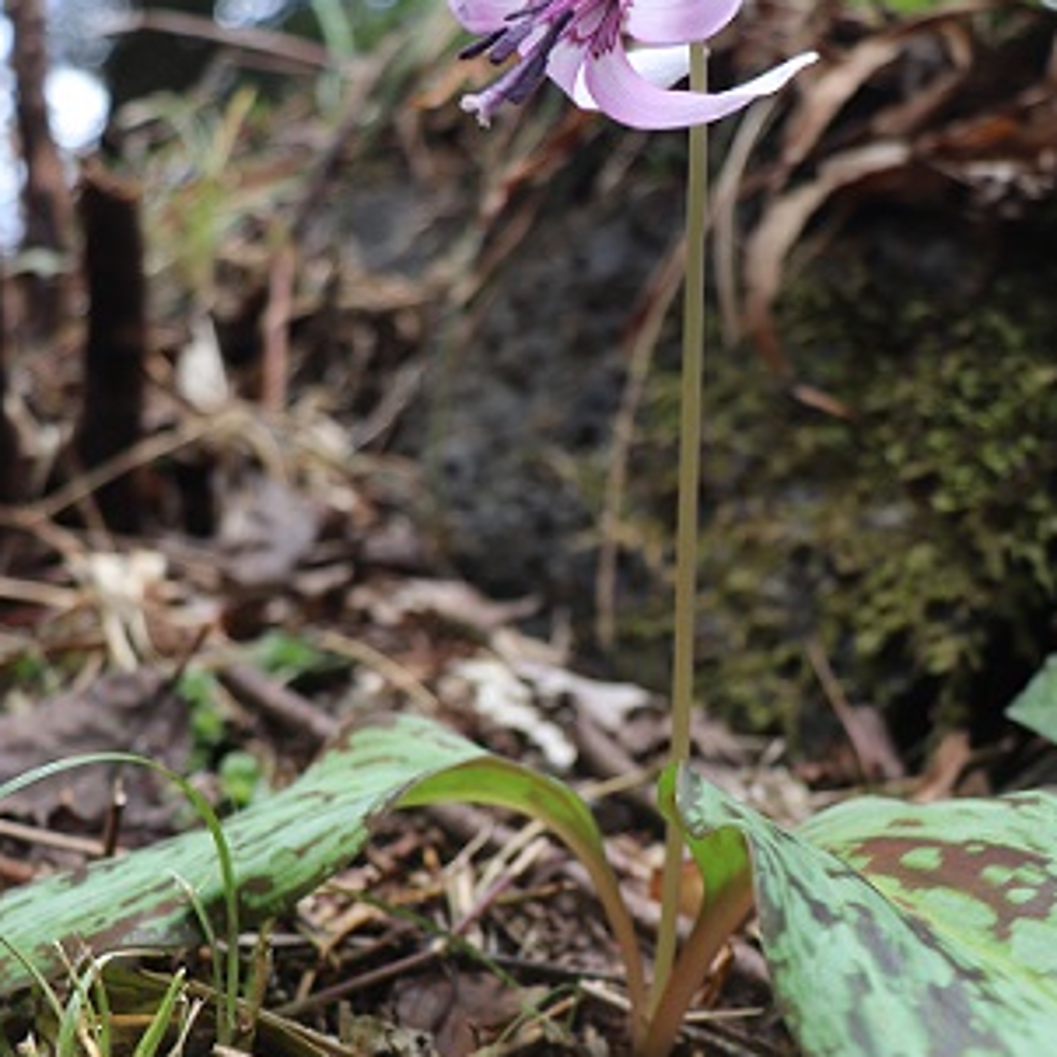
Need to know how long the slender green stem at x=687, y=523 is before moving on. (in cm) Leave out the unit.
14.2

